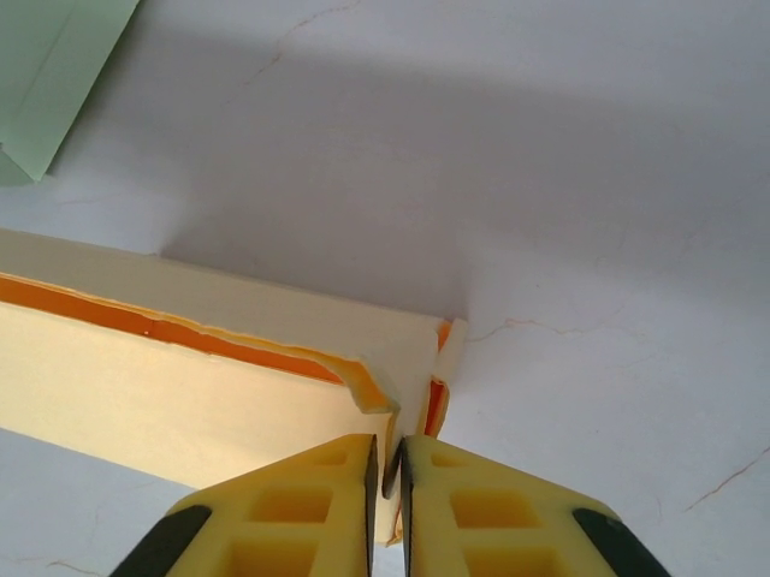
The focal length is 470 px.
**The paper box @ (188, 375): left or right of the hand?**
Looks like left.

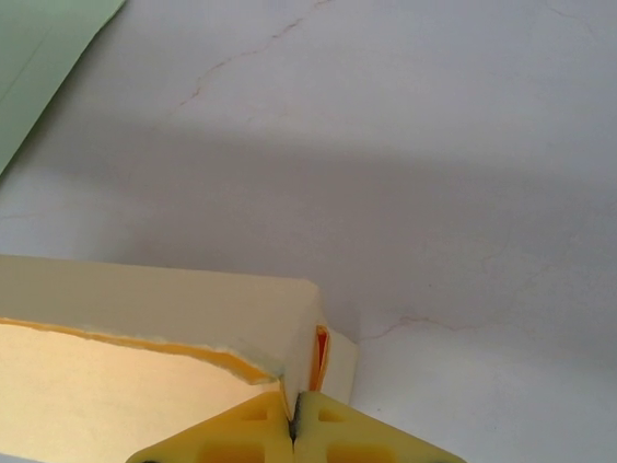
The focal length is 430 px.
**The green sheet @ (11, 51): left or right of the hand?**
Looks like left.

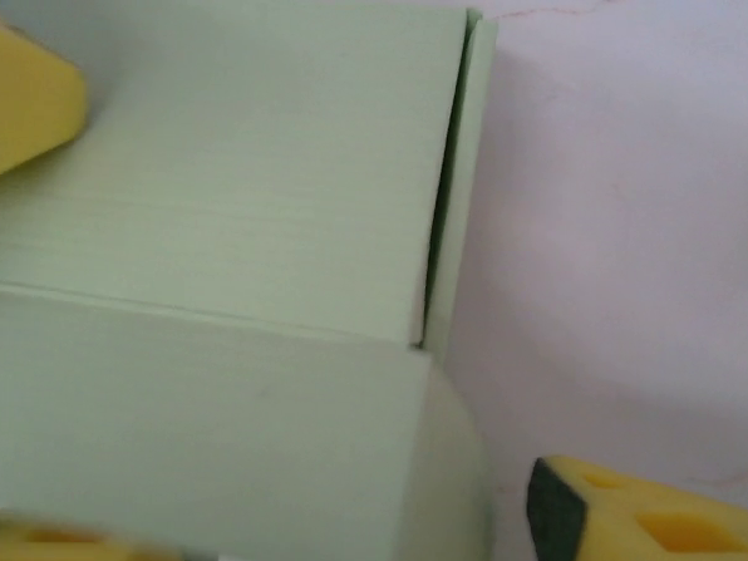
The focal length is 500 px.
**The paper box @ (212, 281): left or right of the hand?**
Looks like left.

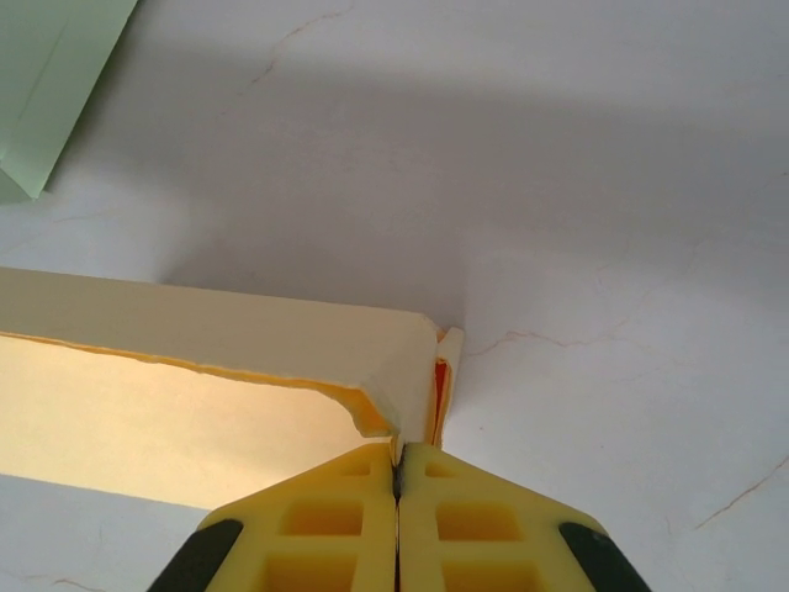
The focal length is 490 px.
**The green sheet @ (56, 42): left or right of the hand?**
Looks like left.

